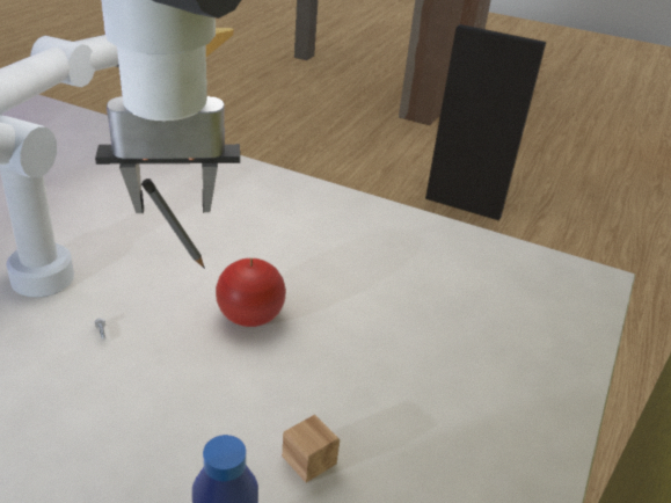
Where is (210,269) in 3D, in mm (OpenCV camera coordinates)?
(-158, 23, 884)

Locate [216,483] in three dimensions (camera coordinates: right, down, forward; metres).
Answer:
(-0.083, 0.161, 0.485)

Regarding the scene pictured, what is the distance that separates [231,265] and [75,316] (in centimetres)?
18.8

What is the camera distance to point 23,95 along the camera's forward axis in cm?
77.4

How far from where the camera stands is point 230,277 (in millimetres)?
765

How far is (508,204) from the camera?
2640 mm

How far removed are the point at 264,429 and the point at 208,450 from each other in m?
0.198

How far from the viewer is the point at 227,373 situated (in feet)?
2.418

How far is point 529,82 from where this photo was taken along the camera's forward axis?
2.251 meters

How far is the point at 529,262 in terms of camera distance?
95.5cm

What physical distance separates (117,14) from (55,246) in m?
0.439

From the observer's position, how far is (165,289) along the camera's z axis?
0.844 meters

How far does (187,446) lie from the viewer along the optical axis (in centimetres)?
65.5

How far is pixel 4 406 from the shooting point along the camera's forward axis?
675 millimetres

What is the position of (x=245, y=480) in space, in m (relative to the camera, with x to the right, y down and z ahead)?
(-0.064, 0.162, 0.495)
